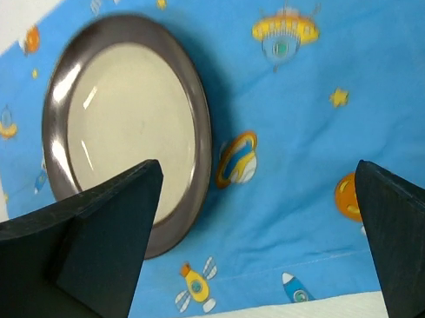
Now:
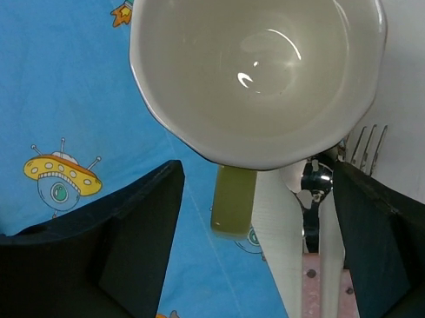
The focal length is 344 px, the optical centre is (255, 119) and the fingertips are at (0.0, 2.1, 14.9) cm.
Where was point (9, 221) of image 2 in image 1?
[239, 81]
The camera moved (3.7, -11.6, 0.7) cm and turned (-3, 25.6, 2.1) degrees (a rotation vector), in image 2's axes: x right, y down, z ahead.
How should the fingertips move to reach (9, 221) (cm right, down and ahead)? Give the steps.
In image 1: (239, 81)
Lens distortion: small
With the camera's turn undone = (239, 81) rotated by (3, -25.6, -2.1) degrees = (67, 60)
Disparity in y = 60 - 221 = -161 px
Pixels from centre = 60 - 119 = -59 px
Depth = (focal length * move down - pixels from centre * move ahead) / disparity = (344 * (-11.6) - (-59) * 0.7) / (-161) = (-3990.4 - (-41.3)) / (-161) = -3949.1 / (-161) = 24.5 cm
Right of the camera ~ -17.9 cm
Down from the camera ~ 7.4 cm
Offset = (right, down, depth) - fingertips = (-17.9, 7.4, 24.5) - (0.0, 2.1, 14.9) = (-17.9, 5.3, 9.6) cm
Between the fingers? no
